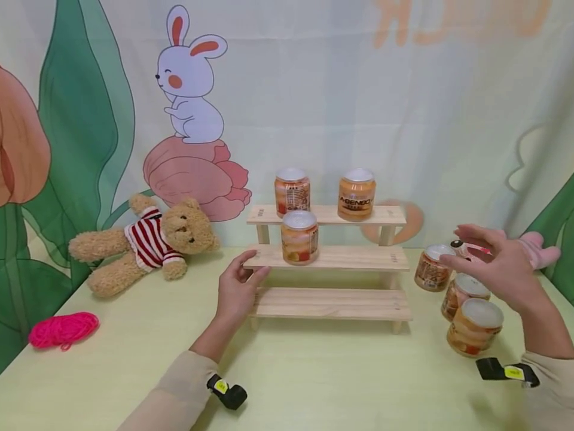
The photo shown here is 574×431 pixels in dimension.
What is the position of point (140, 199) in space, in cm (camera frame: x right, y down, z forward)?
(-32.5, -3.9, 70.9)

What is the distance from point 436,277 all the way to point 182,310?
0.51 metres

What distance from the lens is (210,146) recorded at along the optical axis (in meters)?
0.64

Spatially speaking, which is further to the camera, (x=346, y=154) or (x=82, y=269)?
(x=82, y=269)

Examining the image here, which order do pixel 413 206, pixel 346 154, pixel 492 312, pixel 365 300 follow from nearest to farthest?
pixel 492 312 < pixel 365 300 < pixel 346 154 < pixel 413 206

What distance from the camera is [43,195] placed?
620 mm

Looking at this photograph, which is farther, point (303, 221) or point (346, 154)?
point (346, 154)

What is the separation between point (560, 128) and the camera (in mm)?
546

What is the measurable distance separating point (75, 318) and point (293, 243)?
41.5cm

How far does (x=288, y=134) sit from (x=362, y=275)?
1.146 ft

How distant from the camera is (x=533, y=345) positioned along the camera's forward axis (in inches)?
13.90

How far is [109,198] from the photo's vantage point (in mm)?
731

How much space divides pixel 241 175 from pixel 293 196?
0.17m

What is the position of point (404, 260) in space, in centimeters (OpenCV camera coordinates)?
(21.4, 9.1, 55.0)

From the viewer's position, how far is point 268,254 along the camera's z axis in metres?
0.58

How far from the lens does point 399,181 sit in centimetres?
64.1

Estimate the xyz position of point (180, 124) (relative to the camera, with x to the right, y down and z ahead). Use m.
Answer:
(-0.205, -0.196, 0.612)

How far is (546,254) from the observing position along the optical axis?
24.66 inches

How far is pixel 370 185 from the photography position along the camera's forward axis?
0.53m

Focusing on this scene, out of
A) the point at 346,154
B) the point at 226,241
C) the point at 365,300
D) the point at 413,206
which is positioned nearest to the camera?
the point at 365,300

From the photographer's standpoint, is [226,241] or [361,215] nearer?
[361,215]

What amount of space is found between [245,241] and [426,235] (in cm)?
44.1

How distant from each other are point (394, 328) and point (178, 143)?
0.57 m
